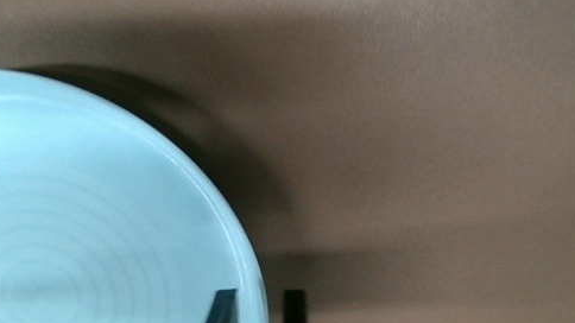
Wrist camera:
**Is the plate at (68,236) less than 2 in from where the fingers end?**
Nope

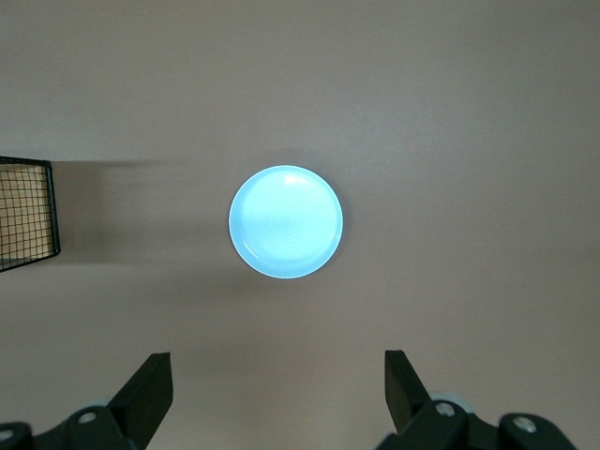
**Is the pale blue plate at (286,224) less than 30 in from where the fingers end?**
Yep

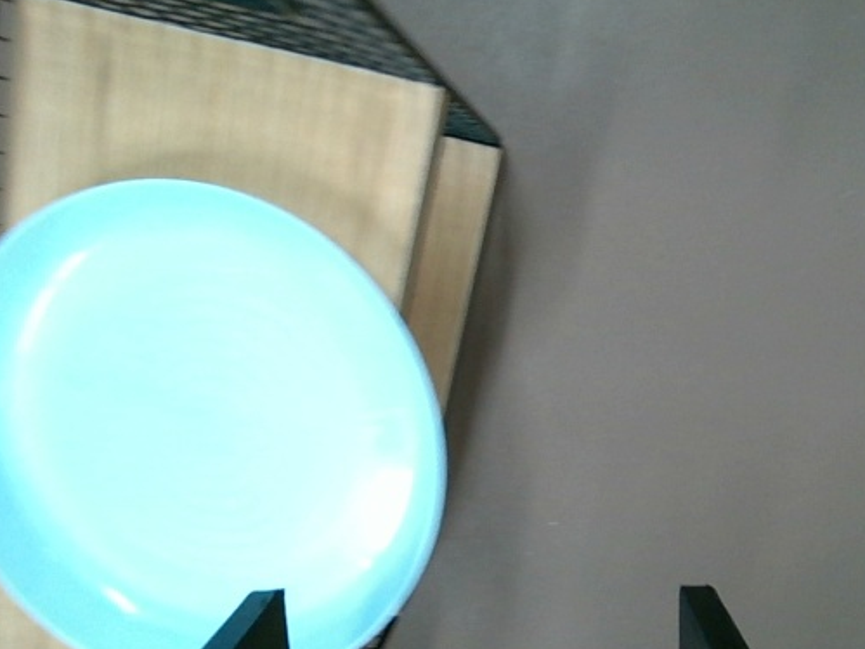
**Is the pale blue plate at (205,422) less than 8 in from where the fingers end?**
Yep

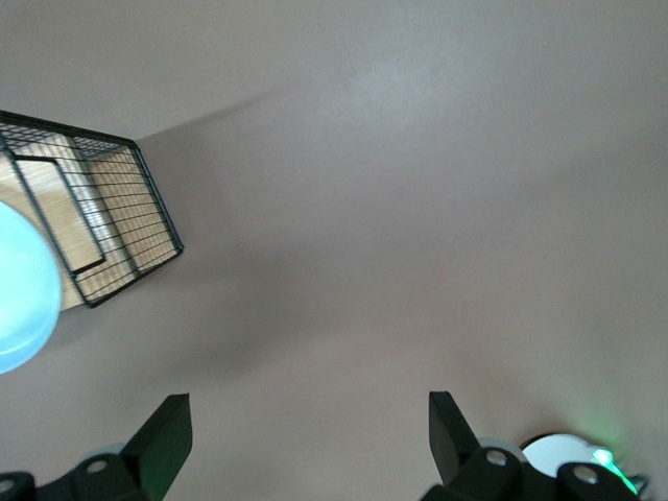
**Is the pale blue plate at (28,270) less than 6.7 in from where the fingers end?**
Nope

